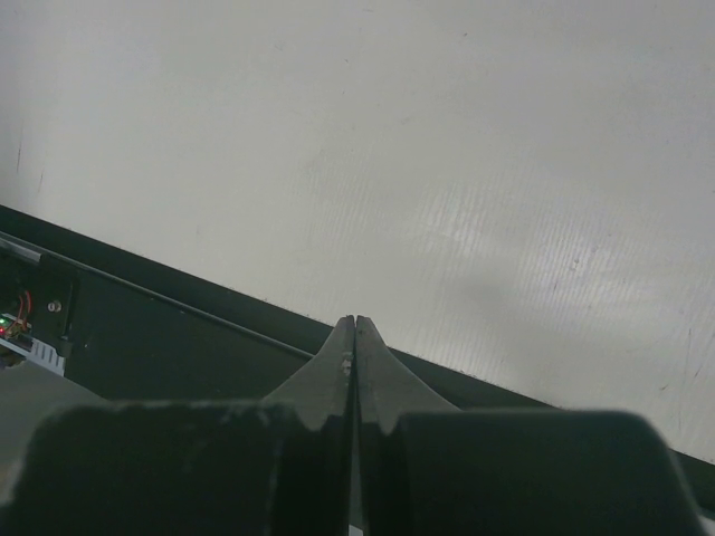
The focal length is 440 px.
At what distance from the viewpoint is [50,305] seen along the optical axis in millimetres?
477

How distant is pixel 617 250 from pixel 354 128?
0.226 m

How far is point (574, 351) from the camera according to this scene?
12.87 inches

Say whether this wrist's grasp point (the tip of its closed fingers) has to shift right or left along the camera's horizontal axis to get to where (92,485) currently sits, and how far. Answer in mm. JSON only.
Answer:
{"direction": "left", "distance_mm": 17}

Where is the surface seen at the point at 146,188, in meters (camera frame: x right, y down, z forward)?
(-0.216, -0.088, 0.442)

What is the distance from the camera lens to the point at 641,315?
1.022ft

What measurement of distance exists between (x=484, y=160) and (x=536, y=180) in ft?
0.139

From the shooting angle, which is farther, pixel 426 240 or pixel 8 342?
pixel 8 342

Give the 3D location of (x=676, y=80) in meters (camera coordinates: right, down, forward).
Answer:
(0.218, -0.132, 0.296)

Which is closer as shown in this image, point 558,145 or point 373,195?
point 558,145

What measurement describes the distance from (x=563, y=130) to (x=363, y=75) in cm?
16.5

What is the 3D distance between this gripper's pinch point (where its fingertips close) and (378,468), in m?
0.098

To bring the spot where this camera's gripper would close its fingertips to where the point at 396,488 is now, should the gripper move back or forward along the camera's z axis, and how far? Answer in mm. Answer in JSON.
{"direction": "back", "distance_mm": 108}

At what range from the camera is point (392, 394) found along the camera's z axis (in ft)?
0.270

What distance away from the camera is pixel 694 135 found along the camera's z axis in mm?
294

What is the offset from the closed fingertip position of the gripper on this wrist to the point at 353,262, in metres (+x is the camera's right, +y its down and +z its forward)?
(-0.003, -0.027, 0.229)

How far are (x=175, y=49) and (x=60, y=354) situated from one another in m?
0.355

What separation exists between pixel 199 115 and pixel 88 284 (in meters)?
0.223

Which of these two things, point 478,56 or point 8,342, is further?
point 8,342

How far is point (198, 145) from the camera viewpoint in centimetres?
42.0

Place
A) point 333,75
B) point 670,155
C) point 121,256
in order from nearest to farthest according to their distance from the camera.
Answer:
point 670,155, point 333,75, point 121,256

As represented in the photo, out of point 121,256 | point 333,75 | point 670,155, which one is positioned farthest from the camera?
point 121,256

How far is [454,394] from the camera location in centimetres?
36.0

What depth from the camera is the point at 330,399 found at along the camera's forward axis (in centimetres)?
8.1

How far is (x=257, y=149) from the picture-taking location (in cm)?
40.0

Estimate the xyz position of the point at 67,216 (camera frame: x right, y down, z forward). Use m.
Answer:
(-0.324, -0.064, 0.480)

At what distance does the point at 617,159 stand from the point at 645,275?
0.281 feet
